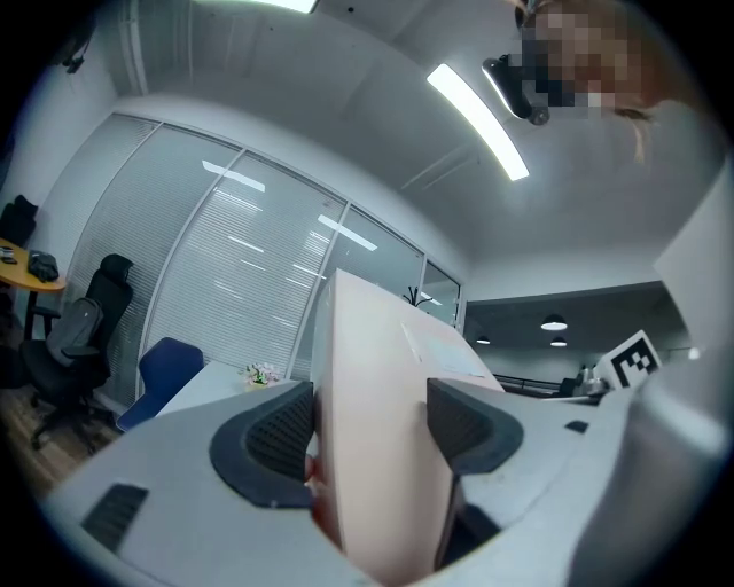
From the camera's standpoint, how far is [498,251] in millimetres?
2215

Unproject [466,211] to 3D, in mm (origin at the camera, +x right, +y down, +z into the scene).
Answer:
(1637, -1383, 2527)

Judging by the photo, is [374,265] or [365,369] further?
[374,265]

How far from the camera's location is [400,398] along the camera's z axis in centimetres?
9.7

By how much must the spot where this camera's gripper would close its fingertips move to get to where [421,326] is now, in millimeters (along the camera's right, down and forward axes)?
(41, -23, 45)

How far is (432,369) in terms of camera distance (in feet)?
0.397

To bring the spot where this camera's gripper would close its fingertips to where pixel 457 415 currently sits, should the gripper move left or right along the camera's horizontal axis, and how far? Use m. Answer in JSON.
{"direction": "right", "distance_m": 0.031}

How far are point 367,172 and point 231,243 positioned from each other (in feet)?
5.133

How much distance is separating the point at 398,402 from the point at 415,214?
2281mm

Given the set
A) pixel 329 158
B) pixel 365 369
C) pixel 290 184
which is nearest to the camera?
pixel 365 369

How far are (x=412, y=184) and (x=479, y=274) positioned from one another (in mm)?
1671

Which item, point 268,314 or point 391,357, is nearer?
point 391,357

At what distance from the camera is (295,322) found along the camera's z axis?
1208mm

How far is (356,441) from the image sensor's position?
6.6 centimetres

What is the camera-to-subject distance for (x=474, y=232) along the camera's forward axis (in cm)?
275.2

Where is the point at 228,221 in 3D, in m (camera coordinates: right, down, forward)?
(-1.020, -0.519, 0.993)

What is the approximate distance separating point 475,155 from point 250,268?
2.688 metres

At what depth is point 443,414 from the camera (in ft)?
0.237

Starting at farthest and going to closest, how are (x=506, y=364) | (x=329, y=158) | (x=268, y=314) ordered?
(x=506, y=364) → (x=329, y=158) → (x=268, y=314)

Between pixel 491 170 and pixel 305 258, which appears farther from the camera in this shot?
pixel 491 170

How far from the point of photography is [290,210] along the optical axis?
1258mm

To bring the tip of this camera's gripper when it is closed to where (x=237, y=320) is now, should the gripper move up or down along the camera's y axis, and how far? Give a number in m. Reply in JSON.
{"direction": "down", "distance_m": 0.132}

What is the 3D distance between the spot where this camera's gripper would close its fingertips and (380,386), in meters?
0.014

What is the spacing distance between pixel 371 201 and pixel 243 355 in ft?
5.893

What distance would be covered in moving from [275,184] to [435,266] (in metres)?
2.005

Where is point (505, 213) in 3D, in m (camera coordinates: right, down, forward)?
(2.220, -1.300, 2.235)

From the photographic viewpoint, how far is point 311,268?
4.316ft
